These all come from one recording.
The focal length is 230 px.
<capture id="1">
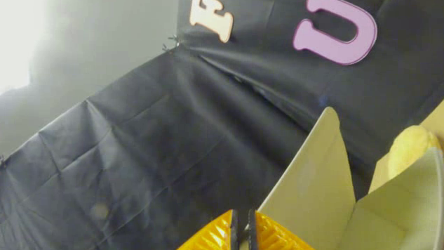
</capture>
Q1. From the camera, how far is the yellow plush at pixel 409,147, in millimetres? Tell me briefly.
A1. Its depth is about 401 mm.

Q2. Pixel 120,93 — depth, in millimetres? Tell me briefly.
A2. It's about 1161 mm away.

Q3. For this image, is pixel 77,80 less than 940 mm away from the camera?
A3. No

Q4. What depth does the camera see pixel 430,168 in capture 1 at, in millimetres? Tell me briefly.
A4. Depth: 216 mm.

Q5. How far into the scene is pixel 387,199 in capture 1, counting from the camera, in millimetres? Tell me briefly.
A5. 294 mm, roughly.

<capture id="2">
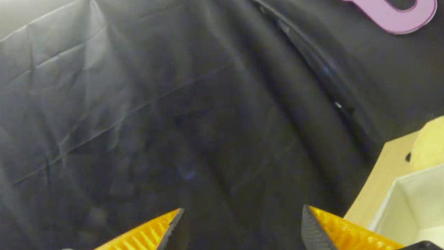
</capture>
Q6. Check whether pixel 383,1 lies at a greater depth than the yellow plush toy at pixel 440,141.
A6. Yes

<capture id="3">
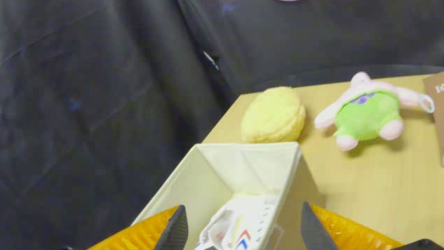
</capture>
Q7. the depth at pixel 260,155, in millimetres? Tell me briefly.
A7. About 316 mm from the camera.

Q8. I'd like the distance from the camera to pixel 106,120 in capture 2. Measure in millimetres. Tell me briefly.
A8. I'd say 691 mm.

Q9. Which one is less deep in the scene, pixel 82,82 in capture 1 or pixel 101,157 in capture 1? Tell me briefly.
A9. Pixel 101,157 in capture 1, by the look of it.

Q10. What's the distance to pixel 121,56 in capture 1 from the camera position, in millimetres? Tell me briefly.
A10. The camera is 1448 mm from pixel 121,56 in capture 1.

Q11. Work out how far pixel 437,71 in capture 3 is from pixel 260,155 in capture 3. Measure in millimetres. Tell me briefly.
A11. Approximately 729 mm.

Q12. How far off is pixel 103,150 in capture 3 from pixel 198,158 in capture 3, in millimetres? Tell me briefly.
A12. My estimate is 527 mm.

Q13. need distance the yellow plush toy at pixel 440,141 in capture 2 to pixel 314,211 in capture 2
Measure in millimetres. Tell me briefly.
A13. Looks like 418 mm.

